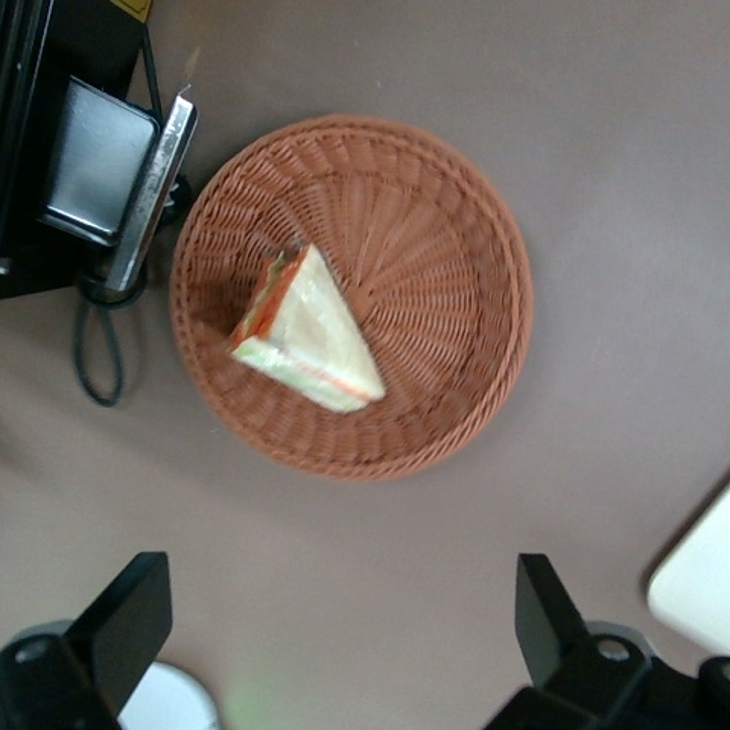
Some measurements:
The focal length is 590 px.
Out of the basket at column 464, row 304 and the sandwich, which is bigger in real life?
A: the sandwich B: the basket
B: the basket

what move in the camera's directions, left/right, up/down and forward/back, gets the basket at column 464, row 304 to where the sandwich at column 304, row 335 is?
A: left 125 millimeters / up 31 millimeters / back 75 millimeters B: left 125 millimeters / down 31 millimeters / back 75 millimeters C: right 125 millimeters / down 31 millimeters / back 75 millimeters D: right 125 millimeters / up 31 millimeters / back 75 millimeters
B: left 125 millimeters / down 31 millimeters / back 75 millimeters

